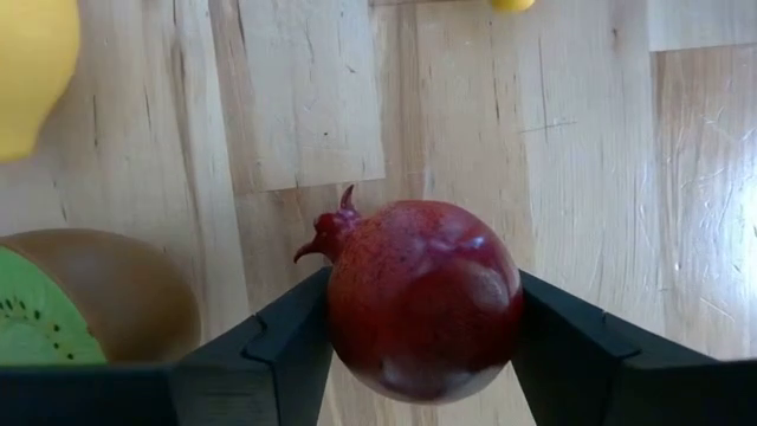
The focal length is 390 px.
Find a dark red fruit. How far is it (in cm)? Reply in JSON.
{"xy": [427, 291], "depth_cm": 8.1}
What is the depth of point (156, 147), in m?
0.11
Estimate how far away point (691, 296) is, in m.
0.13
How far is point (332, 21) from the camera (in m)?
0.11
